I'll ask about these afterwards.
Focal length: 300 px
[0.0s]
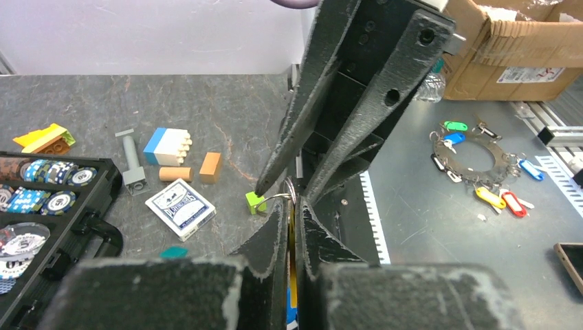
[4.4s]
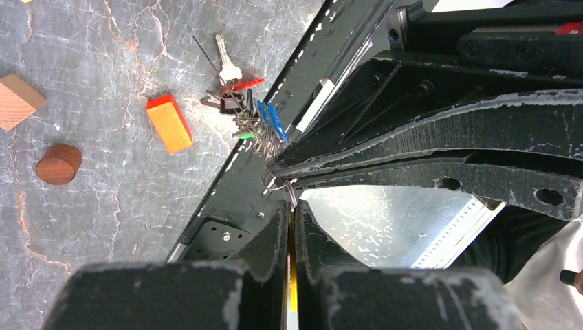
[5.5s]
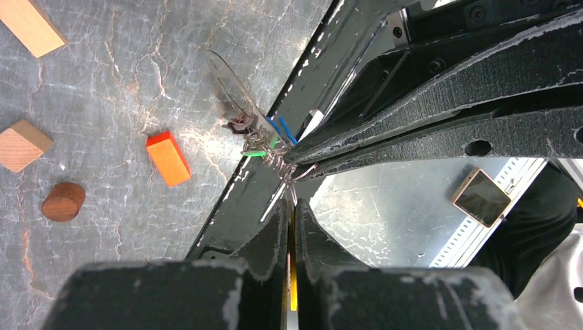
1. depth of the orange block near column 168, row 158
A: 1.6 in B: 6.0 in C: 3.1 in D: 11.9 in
D
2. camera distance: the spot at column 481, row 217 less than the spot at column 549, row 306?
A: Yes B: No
A
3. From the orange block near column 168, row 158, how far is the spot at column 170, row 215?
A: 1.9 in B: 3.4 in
B
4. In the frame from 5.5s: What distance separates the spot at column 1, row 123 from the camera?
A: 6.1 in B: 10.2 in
B
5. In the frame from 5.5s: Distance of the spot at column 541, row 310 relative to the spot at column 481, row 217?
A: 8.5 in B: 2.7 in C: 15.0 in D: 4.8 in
C
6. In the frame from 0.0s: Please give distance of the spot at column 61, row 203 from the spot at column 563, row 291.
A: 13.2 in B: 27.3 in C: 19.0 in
B
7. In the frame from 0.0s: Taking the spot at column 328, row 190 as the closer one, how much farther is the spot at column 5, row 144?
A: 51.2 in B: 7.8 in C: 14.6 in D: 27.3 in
C
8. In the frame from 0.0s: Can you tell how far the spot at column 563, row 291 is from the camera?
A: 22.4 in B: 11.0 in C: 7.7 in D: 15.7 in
D
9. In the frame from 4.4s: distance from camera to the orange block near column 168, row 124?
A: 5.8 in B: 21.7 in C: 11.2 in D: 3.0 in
C
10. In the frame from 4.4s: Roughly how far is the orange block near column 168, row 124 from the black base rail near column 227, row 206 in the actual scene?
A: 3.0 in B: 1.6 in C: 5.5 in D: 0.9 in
C
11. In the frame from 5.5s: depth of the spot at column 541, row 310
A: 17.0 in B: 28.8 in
B
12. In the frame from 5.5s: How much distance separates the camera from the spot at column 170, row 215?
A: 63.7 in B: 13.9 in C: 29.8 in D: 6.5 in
B
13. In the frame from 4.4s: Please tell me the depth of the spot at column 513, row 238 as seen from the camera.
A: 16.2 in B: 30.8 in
B
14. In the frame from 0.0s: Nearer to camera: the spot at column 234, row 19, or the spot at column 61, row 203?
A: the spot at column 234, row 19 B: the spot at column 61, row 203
B
